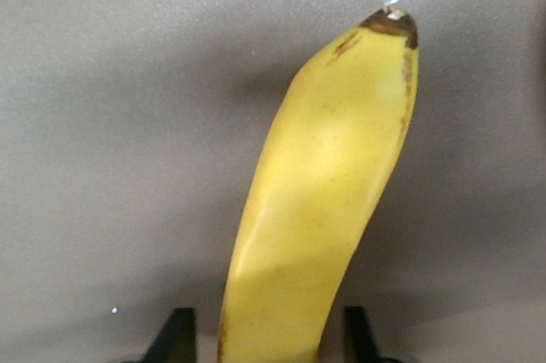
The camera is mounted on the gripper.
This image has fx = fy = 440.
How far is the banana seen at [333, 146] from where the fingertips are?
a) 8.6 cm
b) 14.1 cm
a
